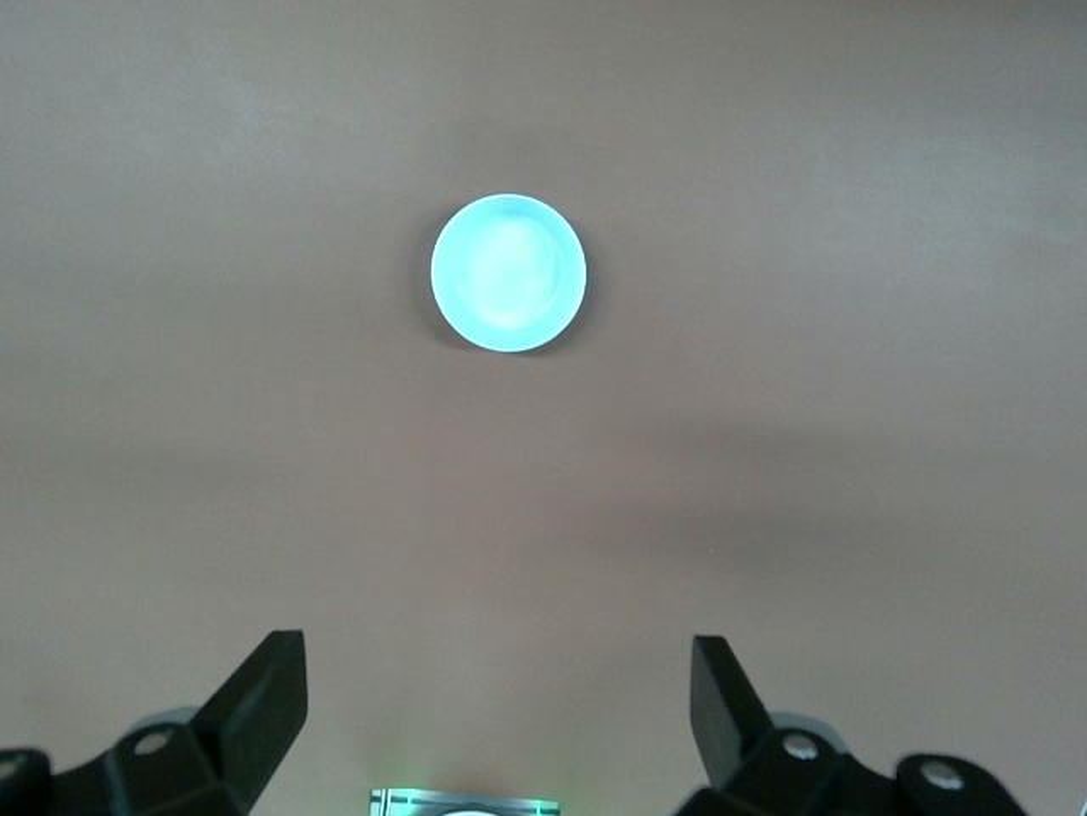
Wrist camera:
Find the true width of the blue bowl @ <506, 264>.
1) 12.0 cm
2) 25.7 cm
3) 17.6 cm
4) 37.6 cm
1
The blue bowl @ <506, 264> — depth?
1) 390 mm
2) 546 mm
2
